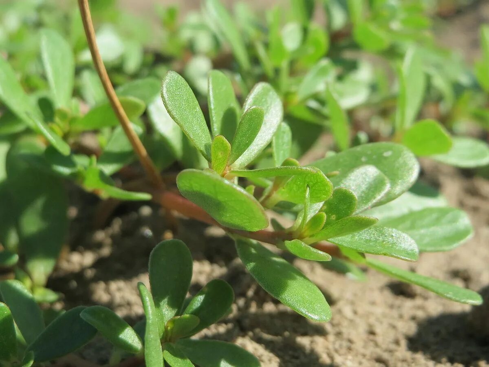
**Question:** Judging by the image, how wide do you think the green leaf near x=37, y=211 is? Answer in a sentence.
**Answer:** The estimated width of the green leaf near x=37, y=211 is 1.1 centimetres.

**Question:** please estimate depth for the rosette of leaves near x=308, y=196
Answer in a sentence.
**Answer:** From where the picture was taken, the rosette of leaves near x=308, y=196 is about 12.6 centimetres away.

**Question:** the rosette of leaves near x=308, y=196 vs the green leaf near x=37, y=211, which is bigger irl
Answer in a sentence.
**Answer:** Of the rosette of leaves near x=308, y=196 and the green leaf near x=37, y=211, the bigger one in real life is the rosette of leaves.

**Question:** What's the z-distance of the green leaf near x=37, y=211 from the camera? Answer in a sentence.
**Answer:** The camera is separated from the green leaf near x=37, y=211 by 15.9 centimetres.

